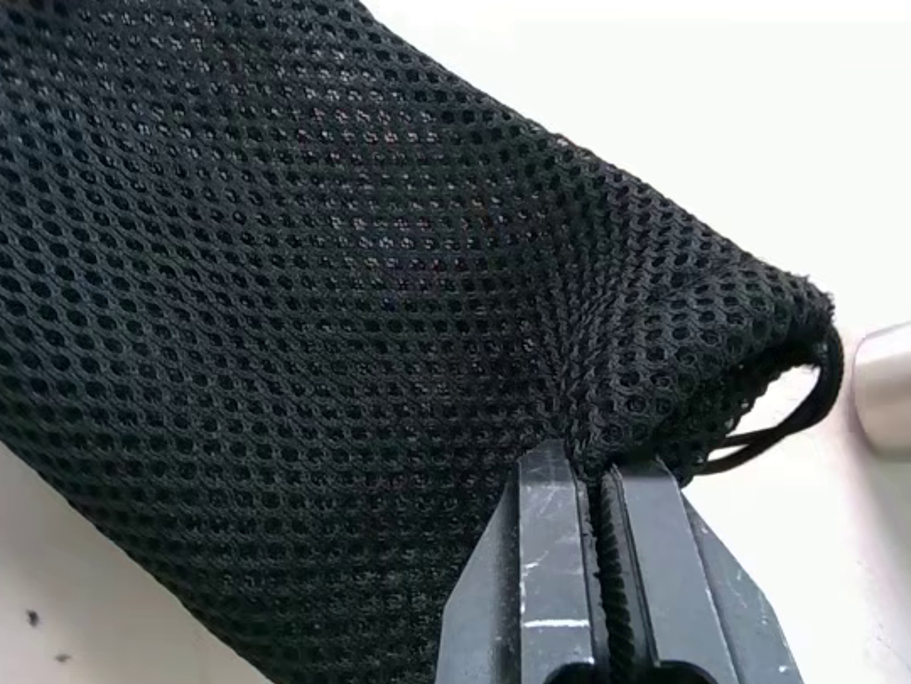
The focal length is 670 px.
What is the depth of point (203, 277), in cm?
10.6
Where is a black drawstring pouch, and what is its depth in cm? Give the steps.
Position in the image: (296, 286)
Endpoints: (140, 564), (485, 97)
Apparent span = sqrt((485 - 140)**2 + (564 - 97)**2) = 581 px
Actual span ~ 9.6 cm
Distance from the camera = focal length * actual span / apparent span = 670 * 9.6 / 581 = 11.1 cm
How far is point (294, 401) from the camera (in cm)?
10.4
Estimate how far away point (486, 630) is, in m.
0.06
